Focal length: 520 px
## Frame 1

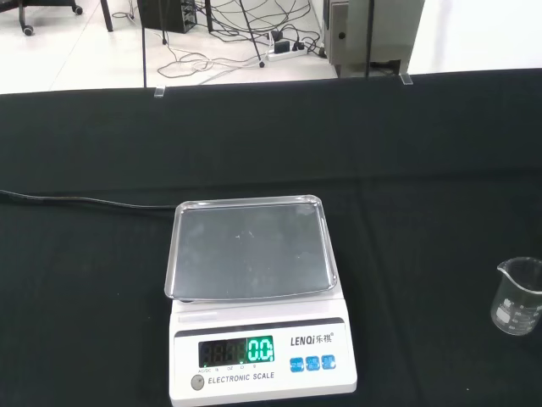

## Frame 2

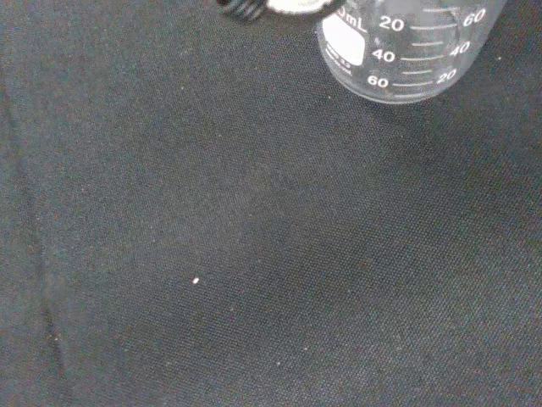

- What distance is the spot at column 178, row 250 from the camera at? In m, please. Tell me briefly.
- Close to 0.16 metres.
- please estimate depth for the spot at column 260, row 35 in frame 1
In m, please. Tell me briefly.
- 3.00 metres from the camera.
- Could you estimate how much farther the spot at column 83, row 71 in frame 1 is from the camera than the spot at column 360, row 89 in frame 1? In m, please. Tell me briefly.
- Estimated 1.68 metres.
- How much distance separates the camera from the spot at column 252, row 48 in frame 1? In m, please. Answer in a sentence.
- The spot at column 252, row 48 in frame 1 sits about 2.88 metres away.
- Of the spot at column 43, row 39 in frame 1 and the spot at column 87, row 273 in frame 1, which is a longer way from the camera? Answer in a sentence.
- That would be the spot at column 43, row 39 in frame 1.
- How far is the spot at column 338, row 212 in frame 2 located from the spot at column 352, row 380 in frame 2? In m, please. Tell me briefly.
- Straight line: 0.05 metres.
